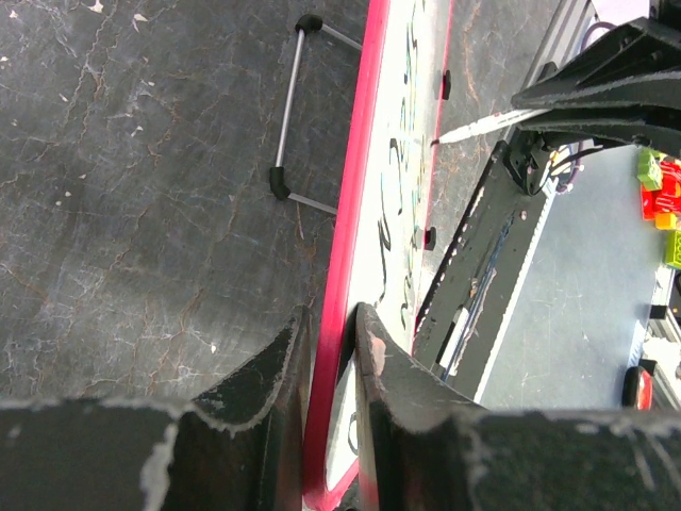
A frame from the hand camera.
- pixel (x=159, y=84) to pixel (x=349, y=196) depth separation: 17 cm
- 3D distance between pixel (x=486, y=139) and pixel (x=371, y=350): 49 cm
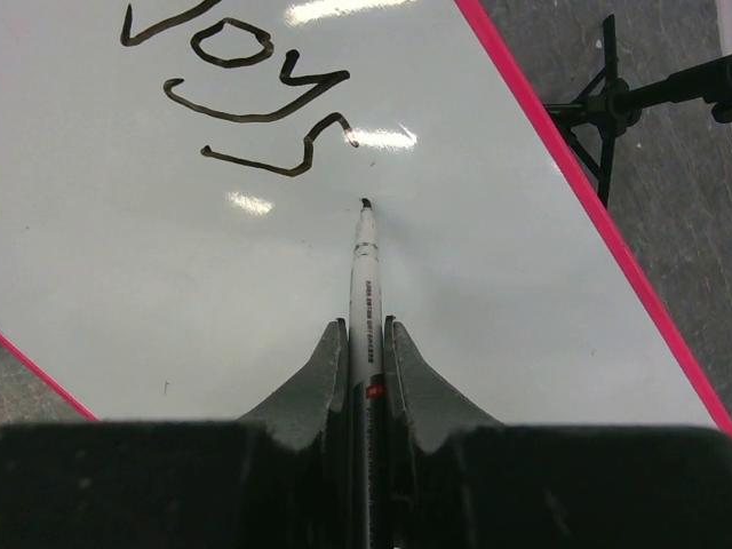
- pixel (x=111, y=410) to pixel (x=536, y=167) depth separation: 11 cm
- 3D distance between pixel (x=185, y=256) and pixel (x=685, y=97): 30 cm
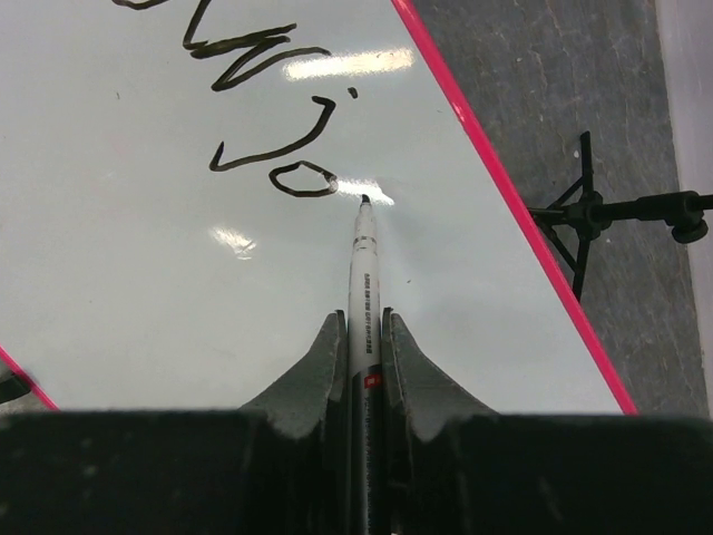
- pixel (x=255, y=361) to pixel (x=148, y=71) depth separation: 4 cm
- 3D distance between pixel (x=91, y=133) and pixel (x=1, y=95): 5 cm
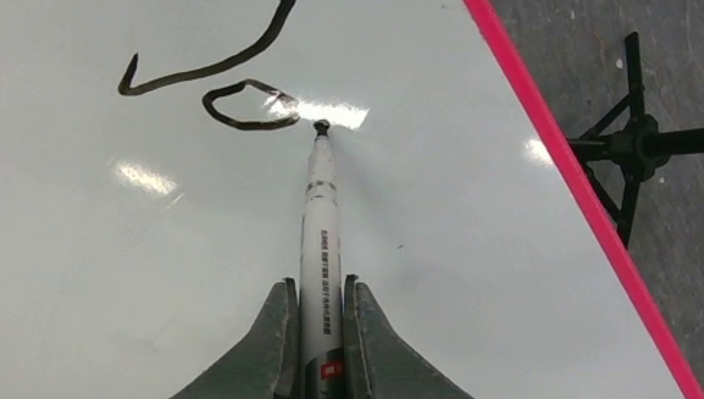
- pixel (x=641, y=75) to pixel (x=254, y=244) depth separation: 23 cm
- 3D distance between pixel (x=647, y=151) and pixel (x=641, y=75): 8 cm
